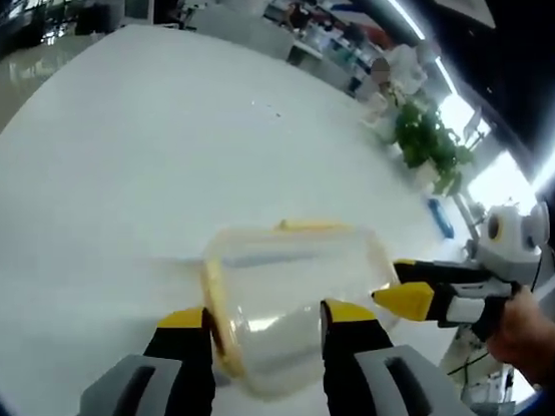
Query: In this picture, how far from the camera is point x=209, y=72? A rough figure will do. Reply in plain English.
Result: Along the camera's viewing axis, point x=209, y=72 is 0.40 meters out.
Query: Please compare point x=443, y=229 and point x=434, y=142 and say which is nearer to the camera. Reply in plain English.
Result: Of point x=443, y=229 and point x=434, y=142, nearest the camera position is point x=434, y=142.
Query: What's the z-distance of point x=439, y=155 from the camera? A rough figure will do. Reply in plain English.
Result: In camera coordinates, point x=439, y=155 has a depth of 0.55 meters.
Query: Compute the depth of point x=112, y=223 in camera coordinates. A rough figure will do. Reply in plain English.
Result: Along the camera's viewing axis, point x=112, y=223 is 0.15 meters out.
